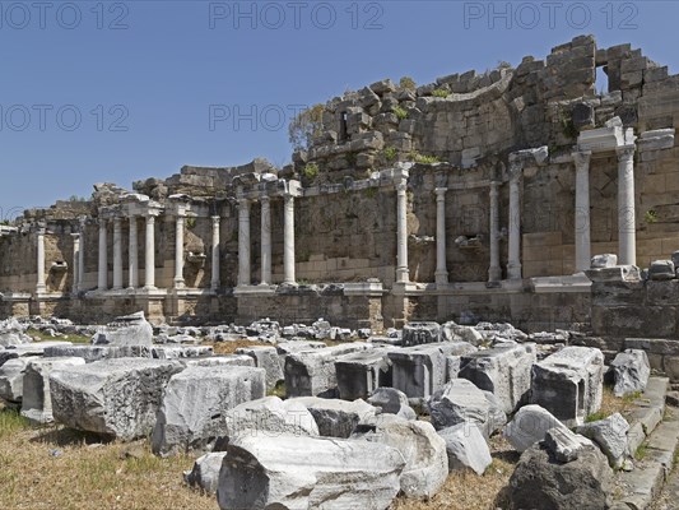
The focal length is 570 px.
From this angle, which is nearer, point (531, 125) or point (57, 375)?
point (57, 375)

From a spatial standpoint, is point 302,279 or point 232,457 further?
point 302,279

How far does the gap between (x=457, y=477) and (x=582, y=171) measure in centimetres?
1199

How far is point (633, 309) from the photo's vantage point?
352 inches

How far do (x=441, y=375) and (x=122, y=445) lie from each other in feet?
12.9

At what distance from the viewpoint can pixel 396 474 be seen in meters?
4.09

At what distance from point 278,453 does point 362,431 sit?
4.53 ft

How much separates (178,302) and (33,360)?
14.9 m

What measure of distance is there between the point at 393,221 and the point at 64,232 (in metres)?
17.9

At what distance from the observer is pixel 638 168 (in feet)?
47.2

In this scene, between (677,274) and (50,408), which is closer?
(50,408)

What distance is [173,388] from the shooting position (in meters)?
5.44

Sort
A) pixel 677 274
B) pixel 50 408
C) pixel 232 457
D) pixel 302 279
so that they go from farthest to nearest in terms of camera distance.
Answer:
pixel 302 279, pixel 677 274, pixel 50 408, pixel 232 457

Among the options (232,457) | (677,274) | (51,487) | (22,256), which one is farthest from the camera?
(22,256)

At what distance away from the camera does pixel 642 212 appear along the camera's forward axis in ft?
46.8

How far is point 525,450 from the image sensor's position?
15.6 feet

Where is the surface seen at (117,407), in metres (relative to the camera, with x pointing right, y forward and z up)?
(-2.23, 5.68, -1.53)

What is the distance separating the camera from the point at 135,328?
12.7 metres

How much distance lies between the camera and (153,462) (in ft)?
16.2

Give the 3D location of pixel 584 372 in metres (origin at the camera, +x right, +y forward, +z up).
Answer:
(2.67, 6.24, -1.29)

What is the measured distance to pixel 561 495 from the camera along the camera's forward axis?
3.98 m

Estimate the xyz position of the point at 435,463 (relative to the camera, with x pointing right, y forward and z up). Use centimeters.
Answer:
(75, 450, -165)

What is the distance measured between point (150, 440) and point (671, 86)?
47.7ft
